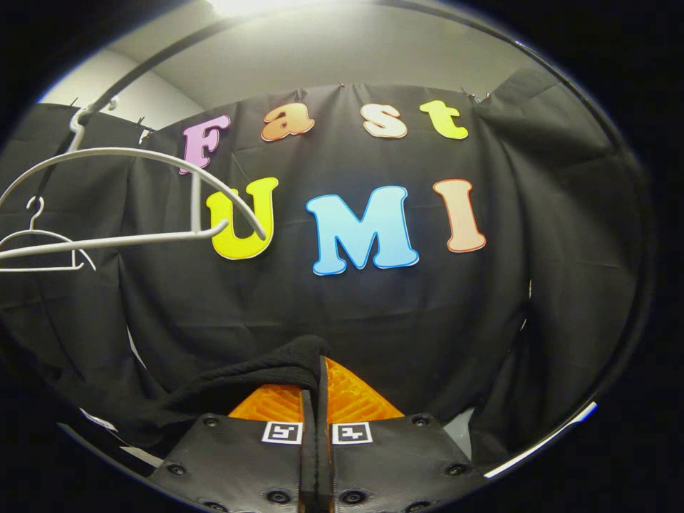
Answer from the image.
1. For this image, is point [231, 183] less than 400 millimeters away from the camera? Return a boolean.
false
2. At what distance from the camera does point [353, 162] appear, in mm?
737 millimeters
3. Depth estimate for point [486, 362], please. Answer in mm.
696 millimeters
4. Work out how far point [291, 325] is from the camera's viewpoint. Answer in mm.
674 millimeters
5. camera to point [306, 201] distance pls
Answer in mm.
728 millimeters
6. which is deeper point [165, 354] or point [225, 150]
point [225, 150]
7. Point [486, 362] from point [306, 201], distance, in mm?
991 millimeters
8. Compute the norm of the vector from point [231, 183] to point [291, 325]. Answer in mm.
624 millimeters
